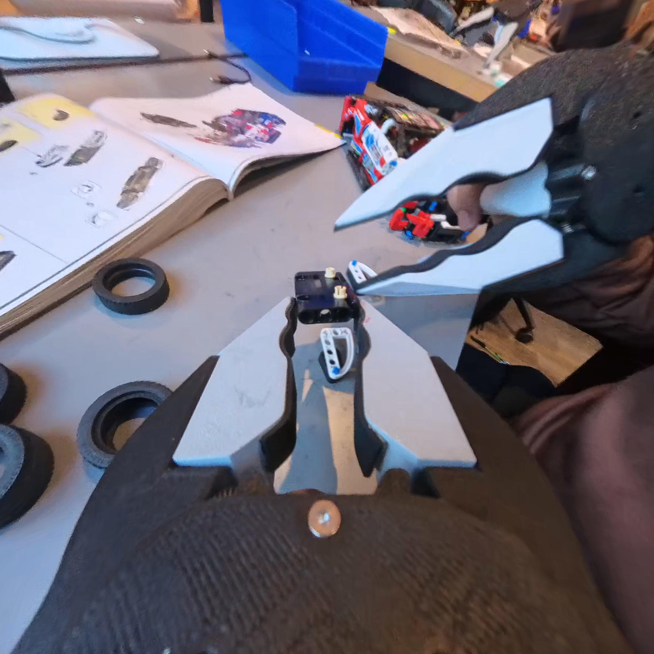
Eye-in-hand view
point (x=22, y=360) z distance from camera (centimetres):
15.7
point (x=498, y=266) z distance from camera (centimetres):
13.7
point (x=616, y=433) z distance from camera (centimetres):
18.7
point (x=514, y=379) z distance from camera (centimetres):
33.6
